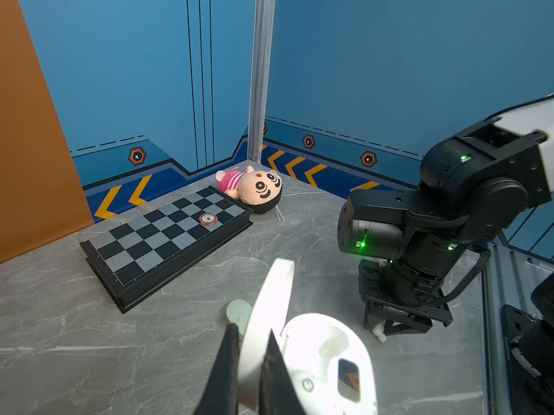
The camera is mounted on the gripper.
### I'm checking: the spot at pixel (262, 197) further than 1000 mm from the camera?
No

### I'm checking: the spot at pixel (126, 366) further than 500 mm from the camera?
No

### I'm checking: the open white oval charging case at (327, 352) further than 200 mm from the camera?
No

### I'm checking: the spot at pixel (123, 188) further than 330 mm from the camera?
Yes

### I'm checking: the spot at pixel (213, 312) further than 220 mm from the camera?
Yes

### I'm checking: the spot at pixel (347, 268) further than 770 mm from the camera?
No

